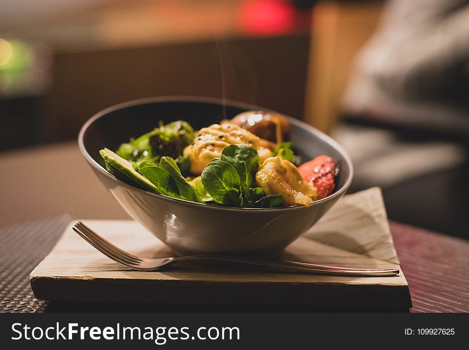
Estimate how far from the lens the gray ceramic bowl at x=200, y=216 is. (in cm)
43.6 cm.
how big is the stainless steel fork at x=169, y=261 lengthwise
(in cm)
20.2 cm.
